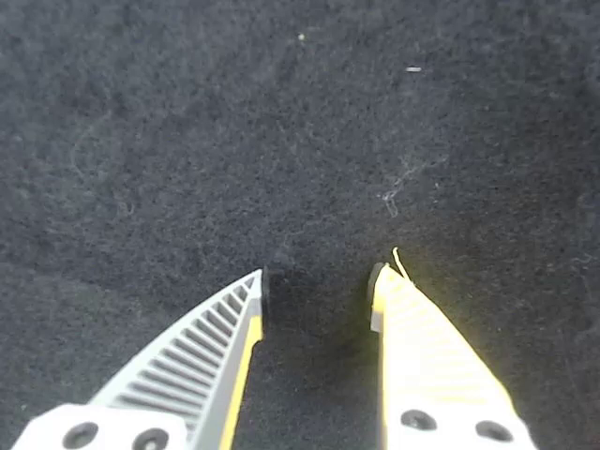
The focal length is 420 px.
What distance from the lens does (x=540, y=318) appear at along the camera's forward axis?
0.138 m

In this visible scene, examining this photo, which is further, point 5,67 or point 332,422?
point 332,422

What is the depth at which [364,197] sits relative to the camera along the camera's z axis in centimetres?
12.8

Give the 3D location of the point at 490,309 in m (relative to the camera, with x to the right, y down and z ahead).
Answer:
(0.062, 0.027, 0.138)

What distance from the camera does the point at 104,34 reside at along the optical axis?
115mm

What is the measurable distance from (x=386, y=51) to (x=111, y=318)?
0.120 metres

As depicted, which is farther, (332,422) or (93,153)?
(332,422)

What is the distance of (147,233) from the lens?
0.437 ft

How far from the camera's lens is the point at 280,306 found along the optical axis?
0.463 ft

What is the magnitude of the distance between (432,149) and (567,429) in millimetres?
113

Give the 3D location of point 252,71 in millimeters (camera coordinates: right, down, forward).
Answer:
(-13, -42, 117)

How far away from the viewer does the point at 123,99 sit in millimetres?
121

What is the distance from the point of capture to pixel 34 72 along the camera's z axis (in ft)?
0.388

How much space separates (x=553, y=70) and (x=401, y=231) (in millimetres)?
59

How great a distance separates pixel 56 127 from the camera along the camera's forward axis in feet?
0.405

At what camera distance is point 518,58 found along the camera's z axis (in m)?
0.112

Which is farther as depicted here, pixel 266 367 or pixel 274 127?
pixel 266 367

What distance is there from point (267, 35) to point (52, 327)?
0.119m

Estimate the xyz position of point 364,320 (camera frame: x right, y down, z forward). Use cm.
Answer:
(2.1, 3.2, 14.1)

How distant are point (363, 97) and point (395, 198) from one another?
31 mm

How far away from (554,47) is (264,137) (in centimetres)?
8.1
